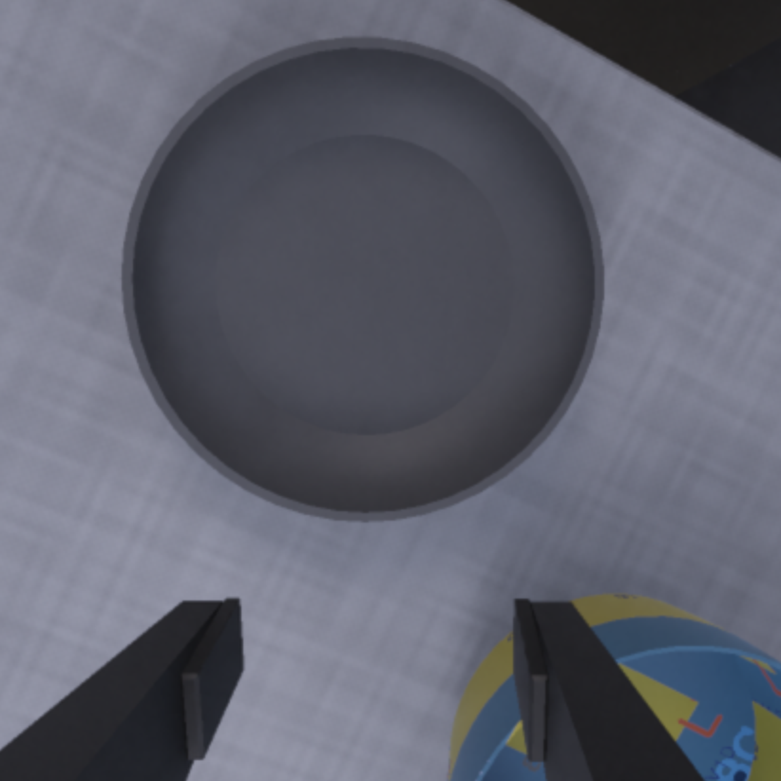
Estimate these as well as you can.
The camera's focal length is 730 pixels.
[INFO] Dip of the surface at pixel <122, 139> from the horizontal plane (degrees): 0
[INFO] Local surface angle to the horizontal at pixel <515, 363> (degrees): 35
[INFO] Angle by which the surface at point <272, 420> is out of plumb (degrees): 57
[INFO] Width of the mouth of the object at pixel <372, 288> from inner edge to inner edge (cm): 12
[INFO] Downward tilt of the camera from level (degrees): 81
